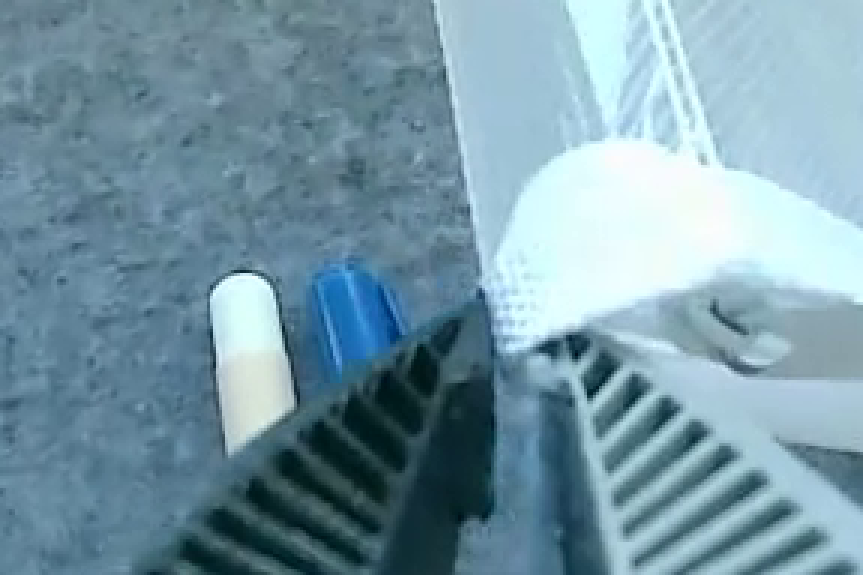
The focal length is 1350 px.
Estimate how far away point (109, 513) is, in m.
0.218
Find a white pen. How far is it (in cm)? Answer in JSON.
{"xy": [250, 354], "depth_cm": 22.4}
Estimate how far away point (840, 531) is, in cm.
9.4
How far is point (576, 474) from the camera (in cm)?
10.8
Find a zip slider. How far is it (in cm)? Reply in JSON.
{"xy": [735, 318], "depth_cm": 12.4}
